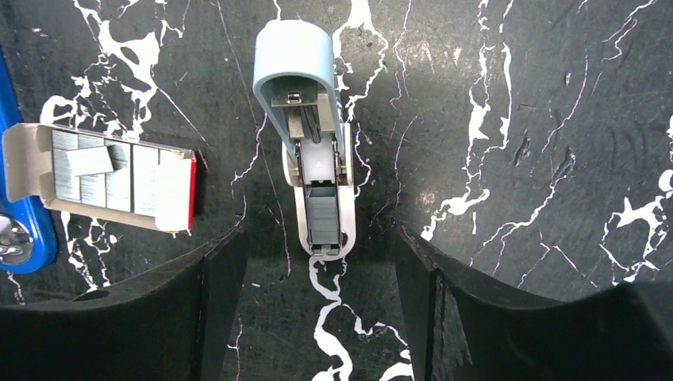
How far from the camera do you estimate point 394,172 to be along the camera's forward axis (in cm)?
16.2

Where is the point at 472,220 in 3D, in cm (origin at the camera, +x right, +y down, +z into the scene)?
(6.6, 1.3, 16.6)

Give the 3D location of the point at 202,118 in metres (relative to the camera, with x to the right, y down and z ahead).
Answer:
(-0.063, -0.035, 0.160)

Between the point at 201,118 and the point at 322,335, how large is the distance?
130 millimetres

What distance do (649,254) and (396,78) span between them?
150 mm

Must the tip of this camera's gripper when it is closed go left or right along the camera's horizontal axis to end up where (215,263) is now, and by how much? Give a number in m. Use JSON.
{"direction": "left", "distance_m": 0.031}

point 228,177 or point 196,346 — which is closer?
point 196,346

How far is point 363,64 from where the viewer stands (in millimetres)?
149

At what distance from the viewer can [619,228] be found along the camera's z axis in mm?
163

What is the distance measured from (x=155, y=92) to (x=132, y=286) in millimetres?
108

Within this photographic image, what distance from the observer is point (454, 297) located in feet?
0.25

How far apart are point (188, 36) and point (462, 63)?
12.0 cm

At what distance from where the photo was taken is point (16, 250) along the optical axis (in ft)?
0.58

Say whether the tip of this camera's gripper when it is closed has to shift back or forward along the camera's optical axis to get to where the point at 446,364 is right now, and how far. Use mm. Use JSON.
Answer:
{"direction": "back", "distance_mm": 69}

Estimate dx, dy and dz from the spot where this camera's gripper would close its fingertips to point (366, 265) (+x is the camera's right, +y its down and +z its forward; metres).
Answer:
(0.023, 0.019, 0.027)

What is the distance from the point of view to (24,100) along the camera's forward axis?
163 mm

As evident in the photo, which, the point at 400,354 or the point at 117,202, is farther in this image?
the point at 400,354

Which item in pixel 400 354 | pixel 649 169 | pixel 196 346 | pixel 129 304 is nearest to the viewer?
pixel 129 304

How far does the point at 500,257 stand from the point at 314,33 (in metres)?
0.14

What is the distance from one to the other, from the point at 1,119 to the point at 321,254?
0.531 ft

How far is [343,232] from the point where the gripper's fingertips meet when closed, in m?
0.02

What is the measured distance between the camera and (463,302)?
0.231 ft

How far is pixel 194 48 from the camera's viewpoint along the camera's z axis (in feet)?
0.50

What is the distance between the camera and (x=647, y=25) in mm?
138

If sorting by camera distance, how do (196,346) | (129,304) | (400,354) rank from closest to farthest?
(129,304) < (196,346) < (400,354)

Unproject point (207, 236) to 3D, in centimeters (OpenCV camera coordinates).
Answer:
(-6.7, 2.2, 17.8)
